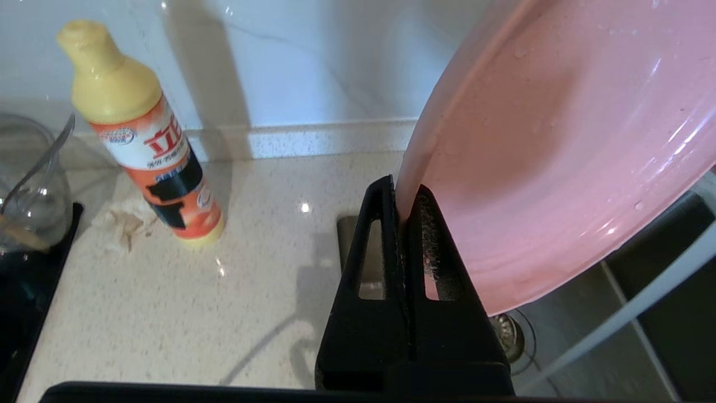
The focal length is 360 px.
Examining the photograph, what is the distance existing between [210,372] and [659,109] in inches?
14.66

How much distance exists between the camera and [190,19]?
0.365 metres

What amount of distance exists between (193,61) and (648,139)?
0.416 meters

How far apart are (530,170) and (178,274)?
34.8 cm

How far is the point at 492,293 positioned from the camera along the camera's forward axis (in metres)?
0.189

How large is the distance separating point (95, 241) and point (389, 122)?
372 mm

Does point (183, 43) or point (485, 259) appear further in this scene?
point (183, 43)

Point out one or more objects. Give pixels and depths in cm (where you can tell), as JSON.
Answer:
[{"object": "clear glass bowl", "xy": [28, 184]}, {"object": "pink plate", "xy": [559, 146], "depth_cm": 17.6}, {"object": "sink", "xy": [649, 335], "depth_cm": 55.8}, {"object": "yellow-capped orange detergent bottle", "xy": [139, 128], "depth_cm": 27.8}]

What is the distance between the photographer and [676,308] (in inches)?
20.54

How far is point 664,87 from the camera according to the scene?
0.171 metres

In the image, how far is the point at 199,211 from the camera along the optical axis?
1.211ft

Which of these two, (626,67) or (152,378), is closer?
(626,67)

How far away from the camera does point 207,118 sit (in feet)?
1.496

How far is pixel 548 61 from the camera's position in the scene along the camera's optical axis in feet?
0.445

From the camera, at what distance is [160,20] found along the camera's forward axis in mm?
363

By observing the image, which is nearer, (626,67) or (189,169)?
(626,67)

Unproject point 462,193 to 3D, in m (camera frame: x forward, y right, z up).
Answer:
(0.166, 0.047, 0.006)

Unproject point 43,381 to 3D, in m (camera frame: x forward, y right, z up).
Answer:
(0.307, -0.272, -0.151)
